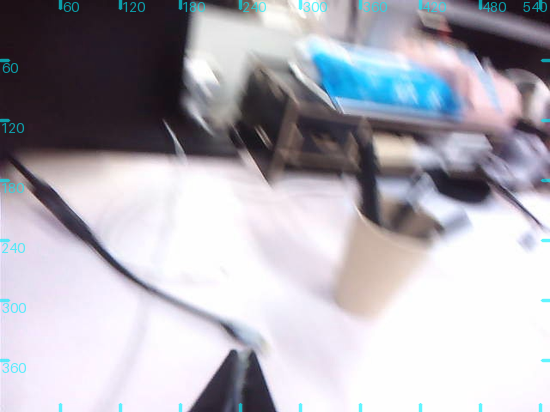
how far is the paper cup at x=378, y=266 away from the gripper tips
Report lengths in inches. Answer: I estimate 9 inches.
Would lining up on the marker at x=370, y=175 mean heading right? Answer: yes
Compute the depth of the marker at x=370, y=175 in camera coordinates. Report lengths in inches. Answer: It's 12 inches away.
